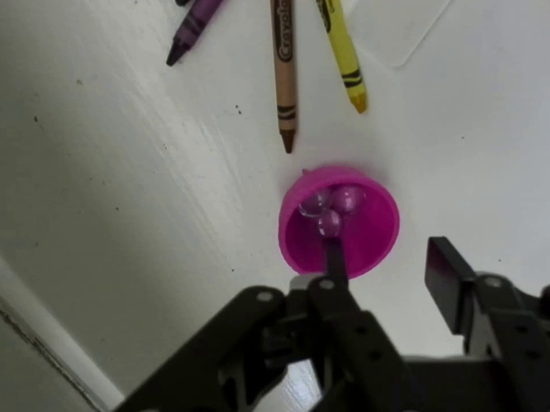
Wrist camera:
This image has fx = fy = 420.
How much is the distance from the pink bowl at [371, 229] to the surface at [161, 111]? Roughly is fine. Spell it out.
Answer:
One hundred sixteen millimetres.
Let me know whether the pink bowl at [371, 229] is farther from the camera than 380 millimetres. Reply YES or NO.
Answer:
NO.
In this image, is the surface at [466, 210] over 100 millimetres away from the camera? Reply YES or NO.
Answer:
YES.
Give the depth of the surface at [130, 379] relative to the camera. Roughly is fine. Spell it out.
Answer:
Two hundred seventy-one millimetres.
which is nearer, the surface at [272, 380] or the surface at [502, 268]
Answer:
The surface at [272, 380].
